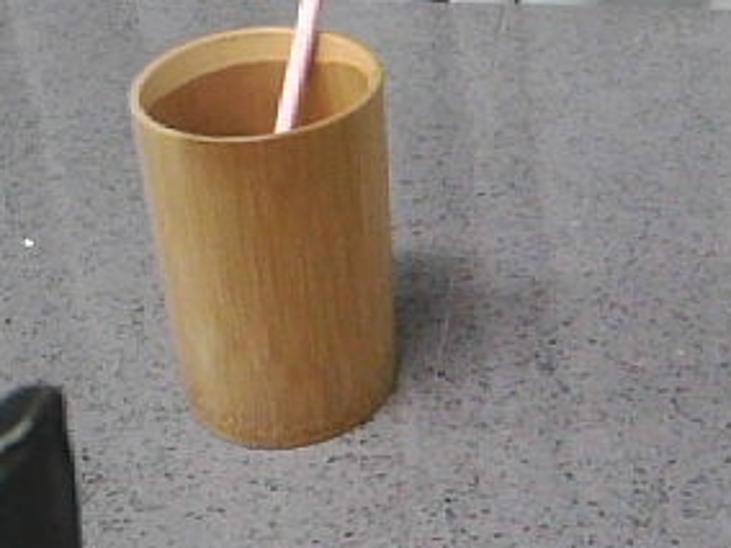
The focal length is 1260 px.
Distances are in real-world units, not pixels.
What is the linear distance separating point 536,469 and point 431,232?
0.149 metres

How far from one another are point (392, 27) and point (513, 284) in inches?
10.10

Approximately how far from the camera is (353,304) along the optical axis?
1.427ft

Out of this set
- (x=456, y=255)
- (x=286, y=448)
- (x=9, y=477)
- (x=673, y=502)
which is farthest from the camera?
(x=456, y=255)

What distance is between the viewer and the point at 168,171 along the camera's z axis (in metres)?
0.398

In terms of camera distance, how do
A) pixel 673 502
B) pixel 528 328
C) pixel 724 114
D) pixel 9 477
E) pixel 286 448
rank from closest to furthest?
pixel 9 477
pixel 673 502
pixel 286 448
pixel 528 328
pixel 724 114

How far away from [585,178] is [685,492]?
0.198 metres

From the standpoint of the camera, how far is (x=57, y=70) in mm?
710

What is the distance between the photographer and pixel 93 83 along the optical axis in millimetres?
694

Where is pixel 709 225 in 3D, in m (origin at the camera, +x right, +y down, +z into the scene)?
(0.153, -0.021, 0.557)

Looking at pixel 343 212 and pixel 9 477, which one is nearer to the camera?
pixel 9 477

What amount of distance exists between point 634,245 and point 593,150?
0.082 metres

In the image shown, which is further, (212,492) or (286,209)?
(212,492)

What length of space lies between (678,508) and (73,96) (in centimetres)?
40.3

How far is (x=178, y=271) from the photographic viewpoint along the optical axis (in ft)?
1.401

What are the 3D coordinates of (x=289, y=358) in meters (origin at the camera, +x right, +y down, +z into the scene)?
(-0.025, 0.028, 0.436)

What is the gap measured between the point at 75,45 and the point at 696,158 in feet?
1.176

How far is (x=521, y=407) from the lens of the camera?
1.547ft

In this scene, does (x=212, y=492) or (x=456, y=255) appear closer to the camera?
(x=212, y=492)

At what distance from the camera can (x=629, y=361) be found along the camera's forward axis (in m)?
0.488

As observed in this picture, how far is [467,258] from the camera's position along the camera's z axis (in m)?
0.549

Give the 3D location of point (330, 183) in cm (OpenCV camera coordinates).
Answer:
(-1.1, -2.8, 40.1)

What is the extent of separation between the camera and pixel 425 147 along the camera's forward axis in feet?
2.043
